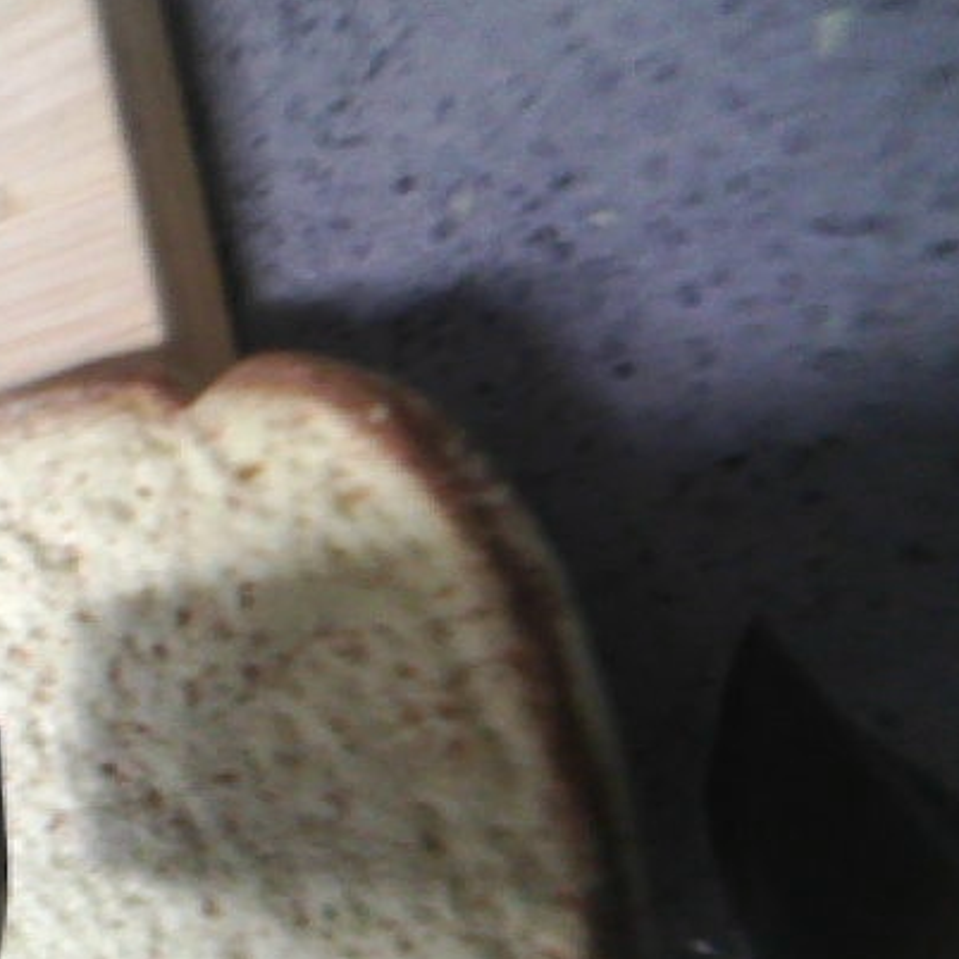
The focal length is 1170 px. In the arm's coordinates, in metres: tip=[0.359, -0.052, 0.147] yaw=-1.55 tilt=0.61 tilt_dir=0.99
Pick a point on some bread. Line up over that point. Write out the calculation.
Bread: pixel (265, 638)
Spot straight below the gripper: (392, 751)
Gap right in the image ≈ -0.015 m
Gap up in the image ≈ 0.011 m
Image right, in the arm's axes = (cos(yaw), sin(yaw)) = (cos(-1.55), sin(-1.55)) = (0.021, -1.000)
Image up, in the arm's axes = (-sin(yaw), cos(yaw)) = (1.000, 0.021)
Move = gap right × image right + gap up × image up = -0.015 × (0.021, -1.000) + 0.011 × (1.000, 0.021) = (0.011, 0.015) m
Goal = tip + move = (0.359, -0.052) + (0.011, 0.015) = (0.370, -0.037) m
Length of the move = √(0.011² + 0.015²) = 0.019 m
Lined up already (within 0.02 m)? 0.019 < 0.02, so yes
